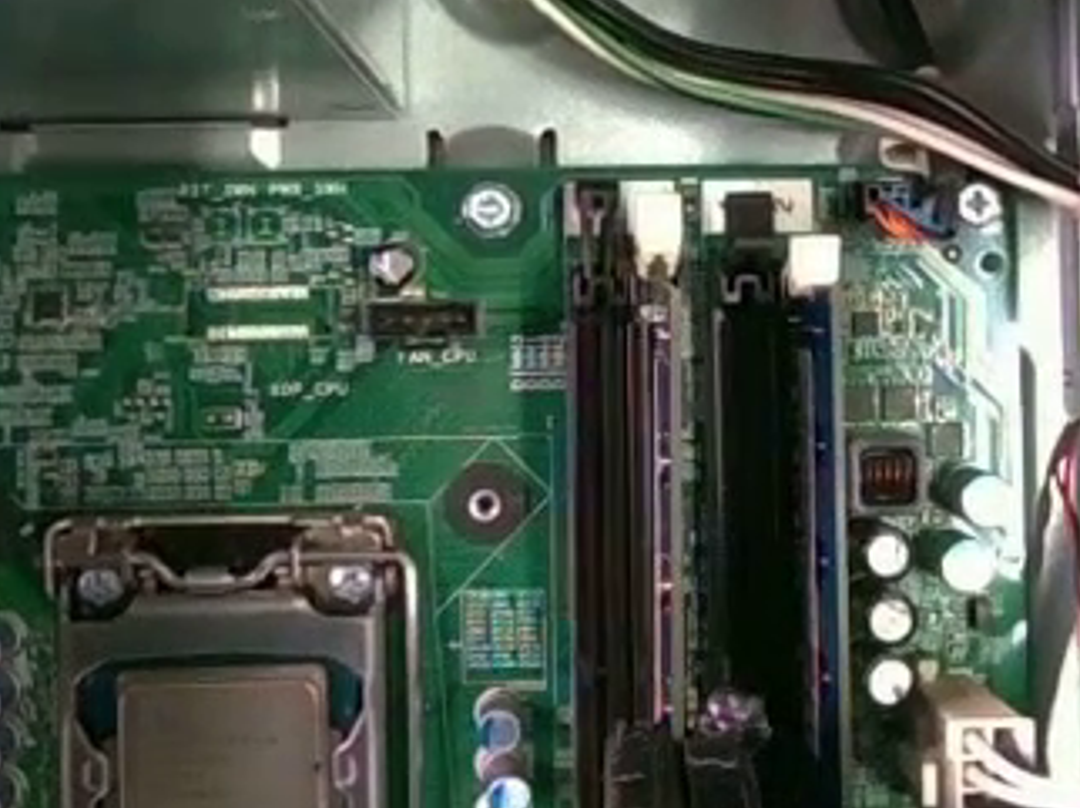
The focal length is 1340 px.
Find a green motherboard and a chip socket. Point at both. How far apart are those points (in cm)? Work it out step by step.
Green motherboard: pixel (51, 564), depth ≈ 19.0 cm
Chip socket: pixel (223, 745), depth ≈ 18.8 cm
Gap in the image plane ≈ 3.6 cm
Depth gap = 19.0 - 18.8 = 0.2 cm
Straight-line distance = √(gap in the image plane² + depth gap²) = √(3.6² + 0.2²) = 3.6 cm
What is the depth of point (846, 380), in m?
0.198
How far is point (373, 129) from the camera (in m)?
0.206
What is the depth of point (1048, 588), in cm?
20.8
